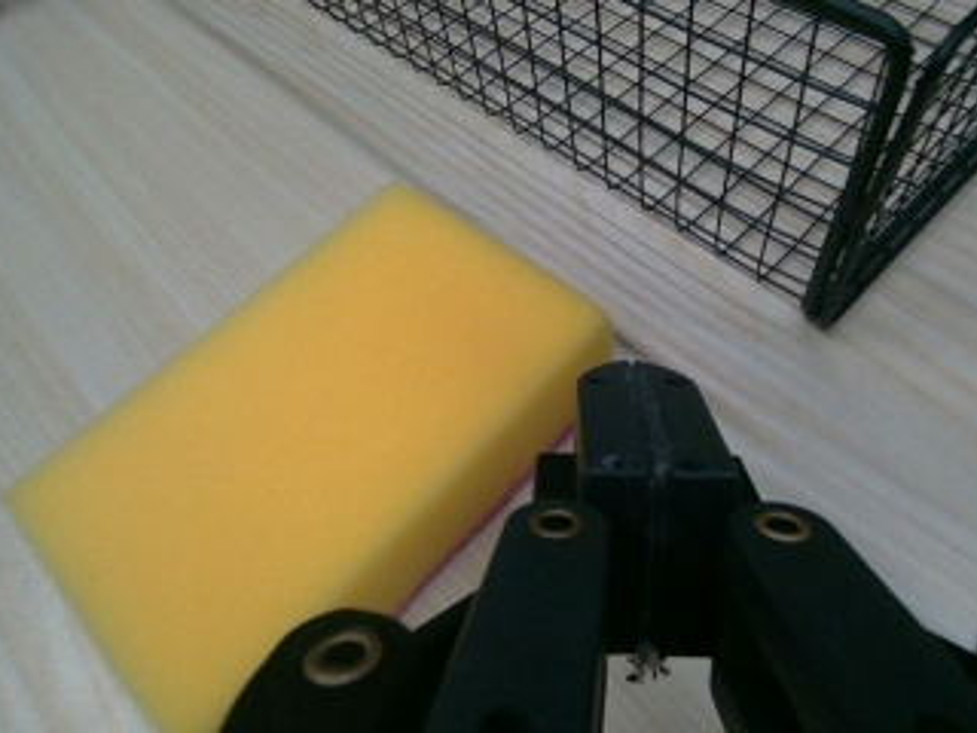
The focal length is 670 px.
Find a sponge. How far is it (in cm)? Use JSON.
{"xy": [315, 444], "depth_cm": 13.1}
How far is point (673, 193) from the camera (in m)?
0.193
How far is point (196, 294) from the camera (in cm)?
19.2
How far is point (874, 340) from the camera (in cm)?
16.2
